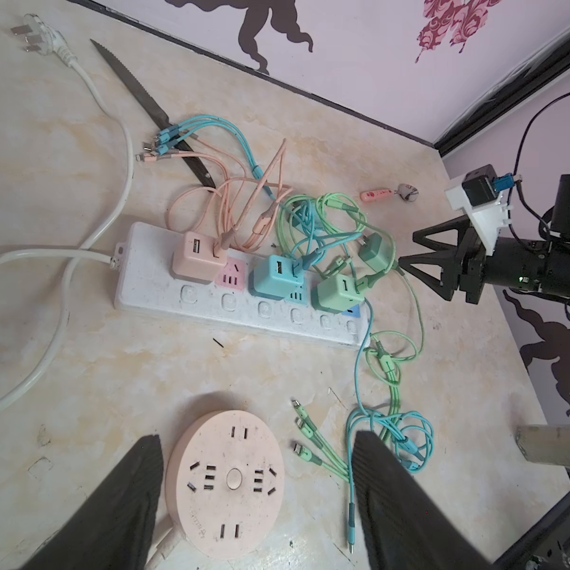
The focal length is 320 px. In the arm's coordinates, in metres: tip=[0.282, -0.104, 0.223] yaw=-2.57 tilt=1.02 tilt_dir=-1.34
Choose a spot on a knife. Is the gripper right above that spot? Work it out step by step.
Knife: pixel (131, 81)
Going straight down, the gripper lands at: (131, 448)
Gap right in the image: about -0.062 m
Gap up in the image: about 0.372 m
Image right, in the arm's axes = (cos(yaw), sin(yaw)) = (cos(-2.57), sin(-2.57)) = (-0.841, -0.541)
Image up, in the arm's axes = (-sin(yaw), cos(yaw)) = (0.541, -0.841)
Move = gap right * image right + gap up * image up = -0.062 * (-0.841, -0.541) + 0.372 * (0.541, -0.841) = (0.253, -0.279) m
New position = tip + move = (0.282, -0.104) + (0.253, -0.279) = (0.535, -0.383) m
Length of the move = sqrt(0.253^2 + (-0.279)^2) = 0.377 m
Lined up (within 0.02 m)? 0.377 >= 0.02, so no
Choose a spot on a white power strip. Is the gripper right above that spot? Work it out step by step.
White power strip: pixel (153, 291)
Going straight down, the gripper lands at: (131, 448)
Gap right in the image: about -0.005 m (measured in the arm's xy plane; from this camera angle, the point appears right of the landing spot)
Gap up in the image: about 0.118 m
Image right, in the arm's axes = (cos(yaw), sin(yaw)) = (cos(-2.57), sin(-2.57)) = (-0.841, -0.541)
Image up, in the arm's axes = (-sin(yaw), cos(yaw)) = (0.541, -0.841)
Move = gap right * image right + gap up * image up = -0.005 * (-0.841, -0.541) + 0.118 * (0.541, -0.841) = (0.068, -0.097) m
New position = tip + move = (0.282, -0.104) + (0.068, -0.097) = (0.350, -0.201) m
Length of the move = sqrt(0.068^2 + (-0.097)^2) = 0.118 m
Lined up (within 0.02 m)? 0.118 >= 0.02, so no
